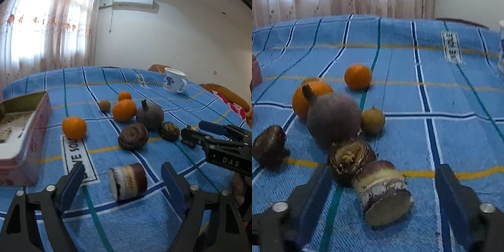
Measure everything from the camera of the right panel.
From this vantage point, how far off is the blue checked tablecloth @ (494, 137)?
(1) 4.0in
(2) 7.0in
(2)
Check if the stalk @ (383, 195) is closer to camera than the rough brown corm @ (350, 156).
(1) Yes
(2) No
(1)
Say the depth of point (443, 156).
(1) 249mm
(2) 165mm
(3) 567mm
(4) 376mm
(2)
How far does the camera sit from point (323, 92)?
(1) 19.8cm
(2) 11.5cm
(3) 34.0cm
(1)
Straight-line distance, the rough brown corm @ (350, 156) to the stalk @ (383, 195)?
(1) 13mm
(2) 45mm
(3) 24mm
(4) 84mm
(2)
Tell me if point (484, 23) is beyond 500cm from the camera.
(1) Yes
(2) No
(2)
